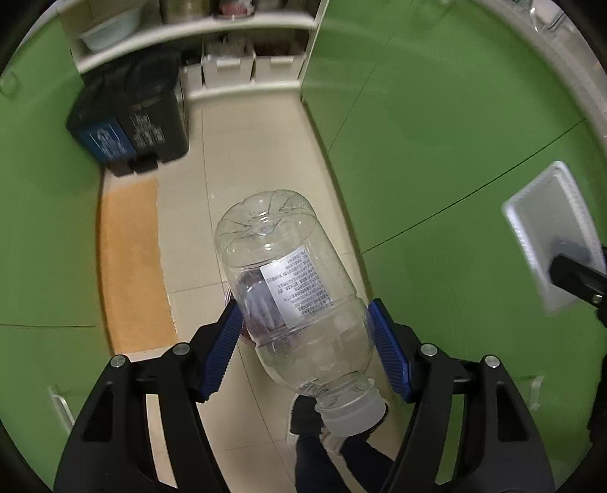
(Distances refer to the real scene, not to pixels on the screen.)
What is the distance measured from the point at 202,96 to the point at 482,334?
121.0 cm

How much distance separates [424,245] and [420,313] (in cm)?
17.5

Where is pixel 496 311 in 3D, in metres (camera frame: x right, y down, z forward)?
(0.337, 0.115, 0.288)

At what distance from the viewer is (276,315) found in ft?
0.29

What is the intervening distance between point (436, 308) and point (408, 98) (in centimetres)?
46.1

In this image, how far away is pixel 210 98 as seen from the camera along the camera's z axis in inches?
31.99

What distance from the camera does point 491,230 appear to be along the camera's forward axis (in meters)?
0.28

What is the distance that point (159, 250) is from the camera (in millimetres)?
679

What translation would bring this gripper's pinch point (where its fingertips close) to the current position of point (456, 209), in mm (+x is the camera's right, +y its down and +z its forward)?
(280, -99, 223)

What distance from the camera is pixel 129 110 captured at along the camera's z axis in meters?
0.44

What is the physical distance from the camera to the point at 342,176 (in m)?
0.77

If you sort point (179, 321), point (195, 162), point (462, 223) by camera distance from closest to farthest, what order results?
point (462, 223)
point (179, 321)
point (195, 162)

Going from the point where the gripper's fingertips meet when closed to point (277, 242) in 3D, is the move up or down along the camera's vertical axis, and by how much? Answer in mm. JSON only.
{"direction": "up", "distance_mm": 36}

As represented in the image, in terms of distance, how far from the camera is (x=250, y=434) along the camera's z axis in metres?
0.58

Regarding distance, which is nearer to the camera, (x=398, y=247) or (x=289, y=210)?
(x=289, y=210)

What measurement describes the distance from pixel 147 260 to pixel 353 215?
28.10 inches

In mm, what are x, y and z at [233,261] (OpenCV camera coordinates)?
(-30, 7, 101)

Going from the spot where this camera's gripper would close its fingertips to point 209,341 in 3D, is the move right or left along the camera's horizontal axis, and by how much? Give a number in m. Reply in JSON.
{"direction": "left", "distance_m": 0.036}

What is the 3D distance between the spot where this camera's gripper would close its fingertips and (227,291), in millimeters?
623

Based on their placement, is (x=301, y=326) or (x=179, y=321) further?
(x=179, y=321)

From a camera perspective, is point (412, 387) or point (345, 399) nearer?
point (412, 387)

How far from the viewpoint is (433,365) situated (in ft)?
0.21

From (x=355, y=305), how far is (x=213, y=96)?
1.06 meters

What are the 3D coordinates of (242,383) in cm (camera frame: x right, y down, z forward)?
(-18.9, 43.9, 62.8)

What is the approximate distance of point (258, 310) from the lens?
0.09m

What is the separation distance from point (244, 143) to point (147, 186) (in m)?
0.42

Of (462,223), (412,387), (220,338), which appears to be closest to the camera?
(412,387)
